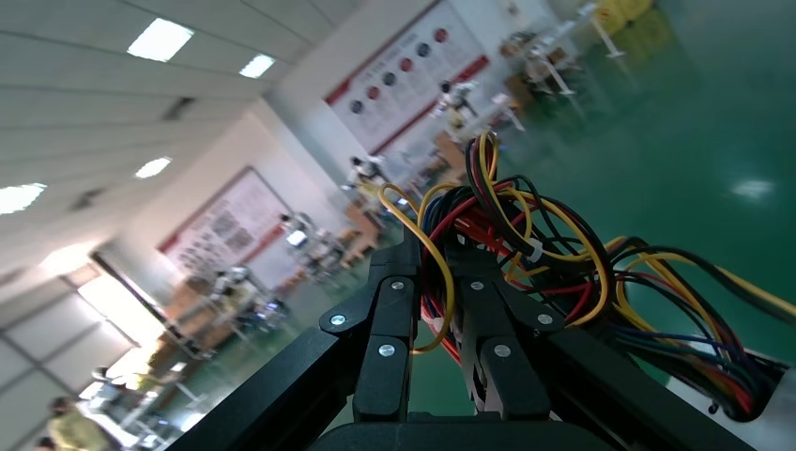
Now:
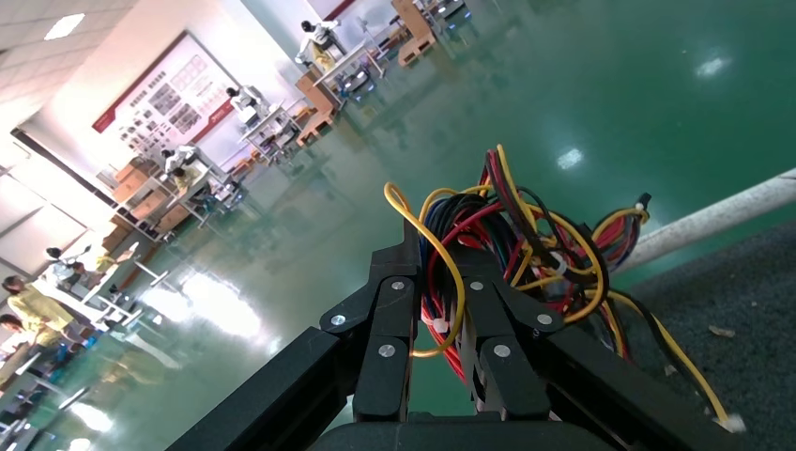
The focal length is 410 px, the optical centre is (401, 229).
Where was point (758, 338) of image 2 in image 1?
out of view
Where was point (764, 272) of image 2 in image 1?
out of view
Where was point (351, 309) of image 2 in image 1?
on the gripper
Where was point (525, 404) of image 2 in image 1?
on the gripper
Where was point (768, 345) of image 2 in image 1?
out of view
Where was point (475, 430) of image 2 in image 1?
on the gripper
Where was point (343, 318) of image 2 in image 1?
on the gripper
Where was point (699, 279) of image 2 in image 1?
out of view
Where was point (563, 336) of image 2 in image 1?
on the gripper
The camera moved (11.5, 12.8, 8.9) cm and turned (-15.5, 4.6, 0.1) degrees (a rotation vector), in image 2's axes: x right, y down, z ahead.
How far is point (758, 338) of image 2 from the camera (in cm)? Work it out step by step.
In image 1: out of view, so can't triangulate
Depth by eye ≈ 37.2 cm
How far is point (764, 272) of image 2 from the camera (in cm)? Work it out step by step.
In image 1: out of view, so can't triangulate
Depth by eye ≈ 40.6 cm
